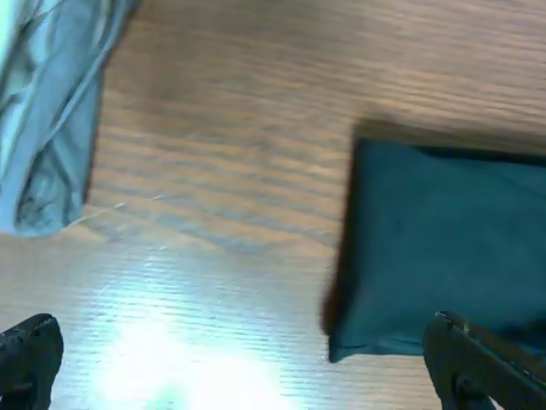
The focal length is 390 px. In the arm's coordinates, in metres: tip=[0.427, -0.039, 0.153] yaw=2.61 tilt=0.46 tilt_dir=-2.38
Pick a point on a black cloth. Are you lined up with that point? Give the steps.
Black cloth: at (483, 237)
Where the gripper would land: (209, 243)
Error right in the image ≈ 0.197 m
Error up in the image ≈ 0.004 m
Image right, in the arm's axes = (cos(yaw), sin(yaw)) = (cos(2.61), sin(2.61)) = (-0.862, 0.507)
Image up, in the arm's axes = (-sin(yaw), cos(yaw)) = (-0.507, -0.862)
Move = error right * image right + error up * image up = 0.197 * (-0.862, 0.507) + 0.004 * (-0.507, -0.862) = (-0.172, 0.096) m
New position = tip + move = (0.427, -0.039) + (-0.172, 0.096) = (0.255, 0.057) m
Length of the move = sqrt((-0.172)^2 + 0.096^2) = 0.197 m
Lined up (within 0.02 m)? 0.197 >= 0.02, so no
